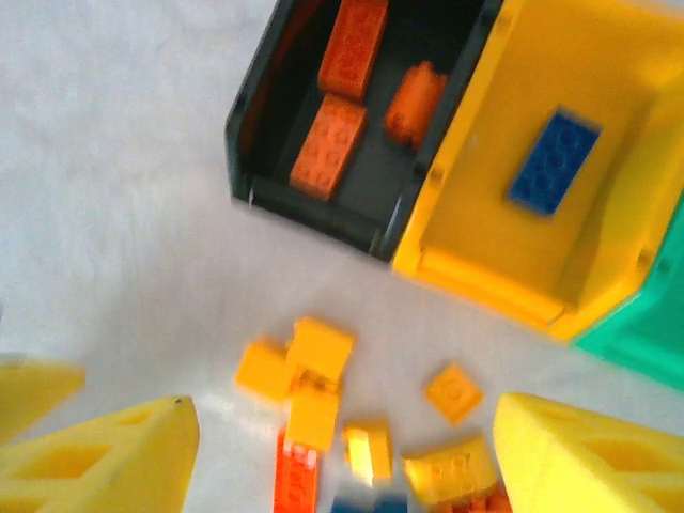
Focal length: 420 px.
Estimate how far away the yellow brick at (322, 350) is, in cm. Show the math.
Physical size ~ 3.9 cm
Opposite edges: (293, 339), (347, 359)
Size in pixels = sqrt((347 - 293)**2 + (359 - 339)**2) = 58 px
Depth = focal length * physical size / size in pixels = 420 * 3.9 / 58 = 28.2 cm
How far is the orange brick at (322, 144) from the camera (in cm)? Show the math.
Physical size ~ 3.3 cm
Opposite edges: (307, 137), (350, 157)
Size in pixels = sqrt((350 - 307)**2 + (157 - 137)**2) = 47 px
Depth = focal length * physical size / size in pixels = 420 * 3.3 / 47 = 29.5 cm
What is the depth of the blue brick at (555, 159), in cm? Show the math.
Physical size ~ 6.4 cm
Opposite edges: (529, 207), (578, 120)
Size in pixels = sqrt((578 - 529)**2 + (207 - 120)**2) = 100 px
Depth = focal length * physical size / size in pixels = 420 * 6.4 / 100 = 26.9 cm
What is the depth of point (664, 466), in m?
0.06
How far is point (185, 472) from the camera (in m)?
0.09
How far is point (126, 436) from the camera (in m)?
0.07
